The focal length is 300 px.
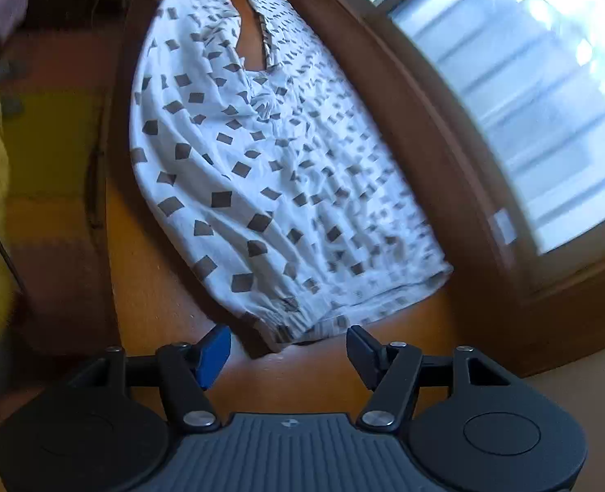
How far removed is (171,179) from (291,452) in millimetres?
170

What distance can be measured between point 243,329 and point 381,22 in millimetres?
736

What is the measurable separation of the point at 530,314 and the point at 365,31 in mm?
579

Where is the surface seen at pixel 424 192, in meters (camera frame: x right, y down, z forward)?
(0.195, -0.086, 0.456)

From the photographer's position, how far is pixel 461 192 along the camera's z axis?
408mm

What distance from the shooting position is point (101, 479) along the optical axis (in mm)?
31

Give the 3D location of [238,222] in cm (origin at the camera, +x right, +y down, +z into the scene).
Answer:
(-4.0, -1.5, 18.9)

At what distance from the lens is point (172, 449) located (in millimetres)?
45

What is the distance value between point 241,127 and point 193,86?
0.056 metres

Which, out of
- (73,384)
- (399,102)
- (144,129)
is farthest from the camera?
(399,102)

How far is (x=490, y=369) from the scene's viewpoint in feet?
0.232

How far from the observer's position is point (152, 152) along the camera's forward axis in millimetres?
171

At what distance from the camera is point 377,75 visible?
49.6 cm

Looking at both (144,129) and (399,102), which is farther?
(399,102)

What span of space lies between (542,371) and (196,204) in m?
0.474

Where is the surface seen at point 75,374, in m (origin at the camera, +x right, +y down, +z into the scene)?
(-0.062, 0.035, 0.061)

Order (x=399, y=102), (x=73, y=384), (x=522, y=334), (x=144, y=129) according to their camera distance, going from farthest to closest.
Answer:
(x=399, y=102) > (x=522, y=334) > (x=144, y=129) > (x=73, y=384)

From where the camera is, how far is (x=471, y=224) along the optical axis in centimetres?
39.8

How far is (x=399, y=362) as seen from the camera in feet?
0.269

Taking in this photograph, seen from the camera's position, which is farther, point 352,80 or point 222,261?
point 352,80

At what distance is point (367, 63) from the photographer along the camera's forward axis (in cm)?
50.7

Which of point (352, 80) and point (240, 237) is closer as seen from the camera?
point (240, 237)

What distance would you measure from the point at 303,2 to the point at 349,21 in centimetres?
19.1
